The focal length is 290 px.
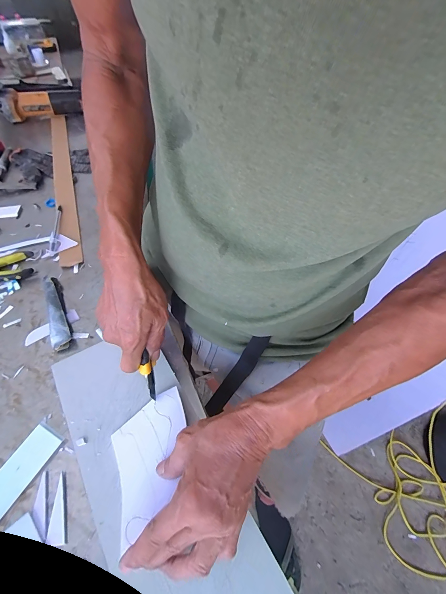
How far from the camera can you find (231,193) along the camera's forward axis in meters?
0.23

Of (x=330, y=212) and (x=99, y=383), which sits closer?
(x=330, y=212)

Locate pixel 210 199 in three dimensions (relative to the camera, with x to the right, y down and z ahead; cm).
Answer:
(-1.0, -8.3, 24.3)

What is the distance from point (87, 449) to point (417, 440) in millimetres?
1165

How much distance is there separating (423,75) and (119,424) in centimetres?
40.0

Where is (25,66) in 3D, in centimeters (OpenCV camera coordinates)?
(-69.5, -81.1, 100.3)

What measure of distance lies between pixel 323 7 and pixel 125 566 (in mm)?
389

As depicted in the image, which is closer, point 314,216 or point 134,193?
point 314,216

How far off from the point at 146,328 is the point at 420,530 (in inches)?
44.91

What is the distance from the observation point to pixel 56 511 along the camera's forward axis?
0.30m

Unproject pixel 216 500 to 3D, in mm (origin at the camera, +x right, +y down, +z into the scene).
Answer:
(-6, 165, 232)

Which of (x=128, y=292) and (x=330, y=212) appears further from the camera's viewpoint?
(x=128, y=292)

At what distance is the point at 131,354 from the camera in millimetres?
315

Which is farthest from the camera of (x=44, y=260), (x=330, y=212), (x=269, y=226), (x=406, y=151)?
(x=44, y=260)

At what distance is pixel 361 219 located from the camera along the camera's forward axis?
18.5 cm

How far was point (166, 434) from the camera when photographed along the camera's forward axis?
1.087 ft

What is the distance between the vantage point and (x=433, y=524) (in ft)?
2.92

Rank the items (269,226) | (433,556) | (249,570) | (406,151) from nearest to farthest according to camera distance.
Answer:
(406,151) → (269,226) → (249,570) → (433,556)

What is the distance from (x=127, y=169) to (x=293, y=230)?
0.21 metres

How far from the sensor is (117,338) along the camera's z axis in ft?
1.02

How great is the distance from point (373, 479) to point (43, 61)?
194.2 cm

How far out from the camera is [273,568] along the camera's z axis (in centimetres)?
27.5

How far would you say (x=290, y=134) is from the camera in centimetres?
16.0
